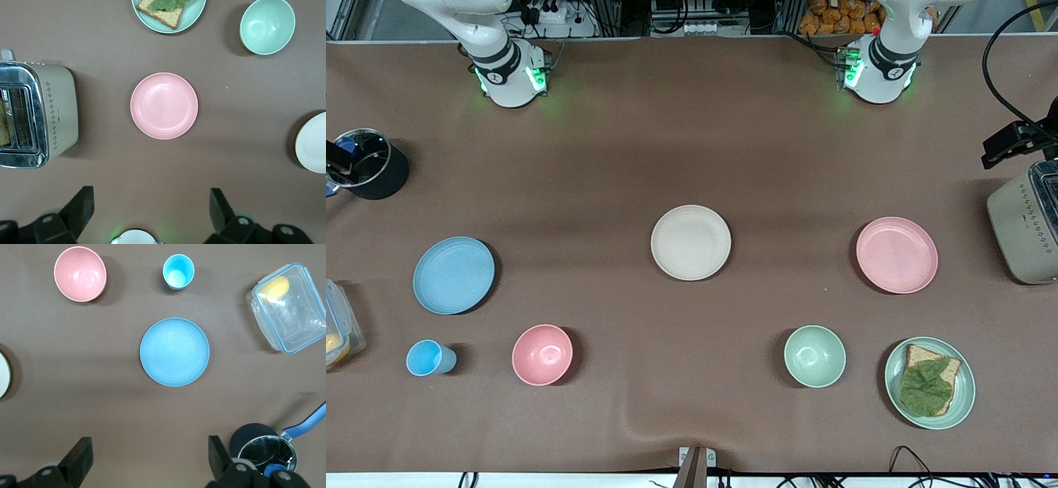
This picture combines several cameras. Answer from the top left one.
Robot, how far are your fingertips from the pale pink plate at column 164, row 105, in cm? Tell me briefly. I estimate 44.9 cm.
